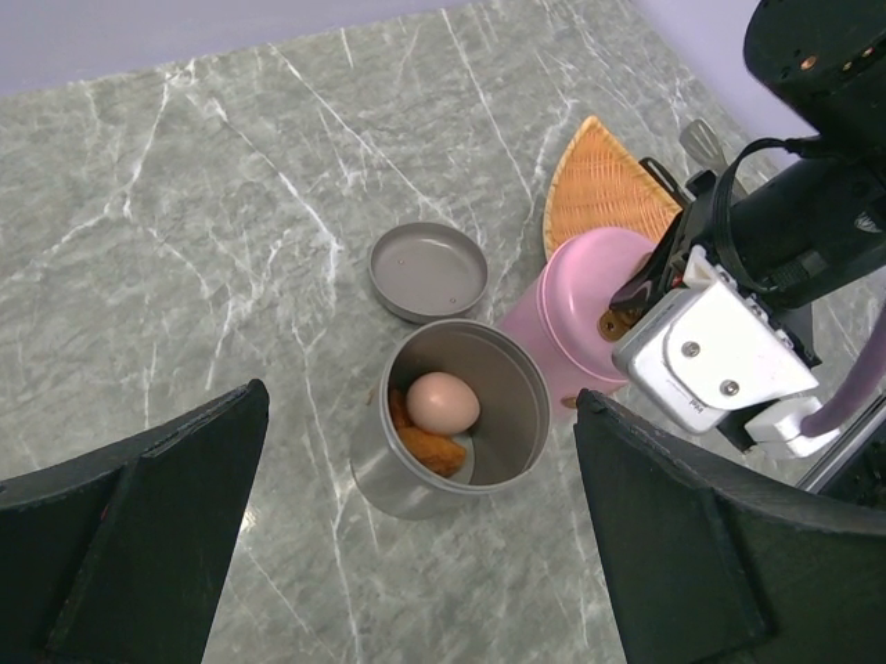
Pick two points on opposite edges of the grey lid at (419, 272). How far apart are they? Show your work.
Actual size ≈ 11.1 cm
Edges: (372, 282), (484, 260)
Apparent size = √((484 - 372)² + (282 - 260)²) = 114 px
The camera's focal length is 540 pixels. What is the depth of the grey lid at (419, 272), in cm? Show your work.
Depth = focal length · actual size / apparent size = 540 · 11.1 / 114 = 52.6 cm
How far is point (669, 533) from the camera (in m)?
0.09
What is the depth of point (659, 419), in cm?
53.7
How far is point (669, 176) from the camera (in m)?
0.63
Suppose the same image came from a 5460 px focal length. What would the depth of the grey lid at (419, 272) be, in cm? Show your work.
Depth = focal length · actual size / apparent size = 5460 · 11.1 / 114 = 531.6 cm
